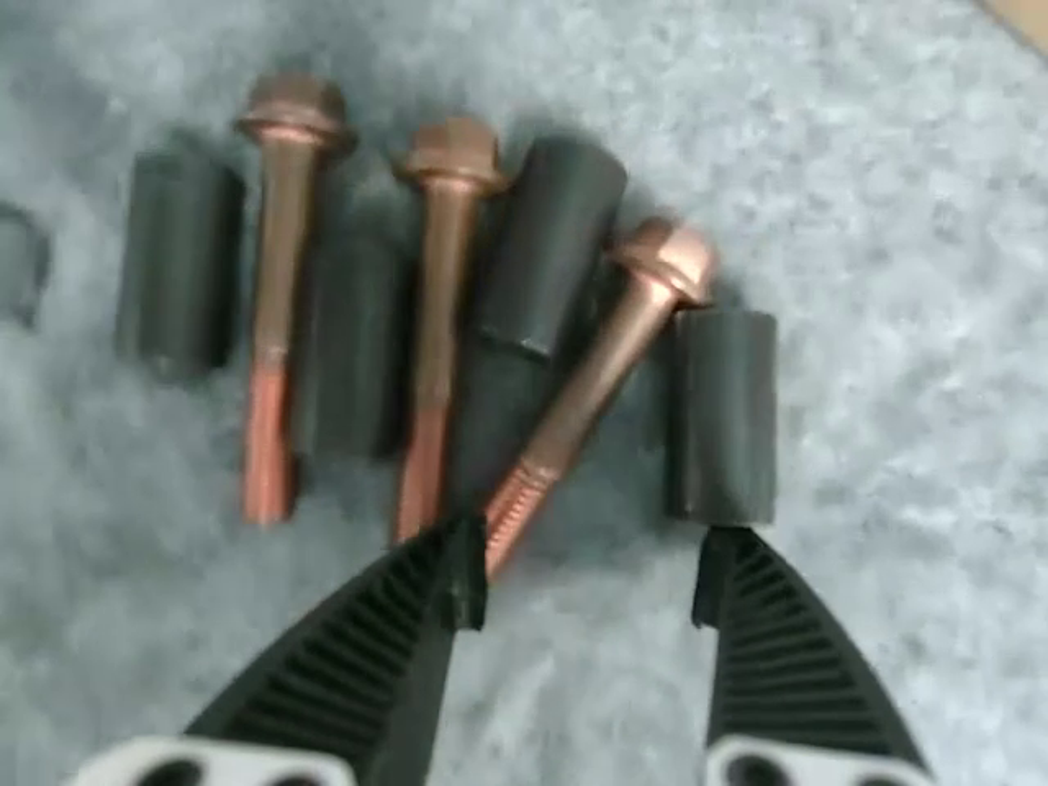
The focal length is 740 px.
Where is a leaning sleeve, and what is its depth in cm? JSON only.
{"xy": [549, 230], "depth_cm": 11.6}
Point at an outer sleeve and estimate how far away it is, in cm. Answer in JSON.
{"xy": [721, 418], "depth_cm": 11.4}
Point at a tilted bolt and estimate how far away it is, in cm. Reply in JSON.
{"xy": [606, 369], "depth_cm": 12.0}
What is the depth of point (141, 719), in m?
0.129
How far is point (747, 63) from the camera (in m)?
0.131
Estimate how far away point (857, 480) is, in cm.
12.6
